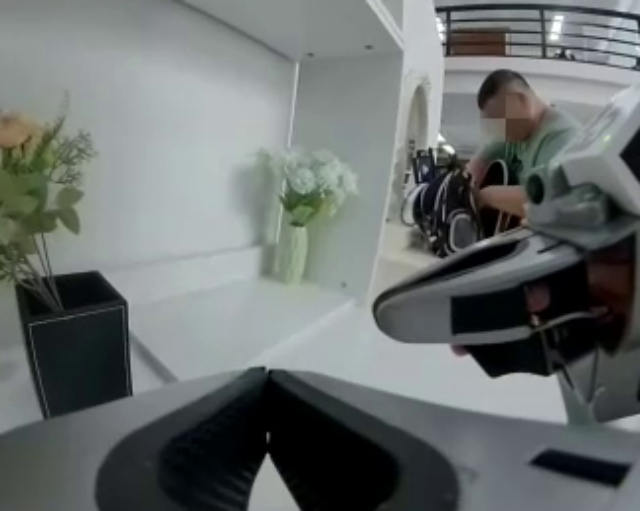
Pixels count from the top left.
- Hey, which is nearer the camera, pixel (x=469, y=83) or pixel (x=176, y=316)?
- pixel (x=176, y=316)
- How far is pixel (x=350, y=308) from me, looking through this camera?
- 60.1 cm
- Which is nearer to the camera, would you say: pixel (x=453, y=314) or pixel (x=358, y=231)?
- pixel (x=453, y=314)
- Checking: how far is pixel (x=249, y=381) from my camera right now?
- 9.8 cm
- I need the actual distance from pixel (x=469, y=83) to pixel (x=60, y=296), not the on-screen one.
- 469.2 cm
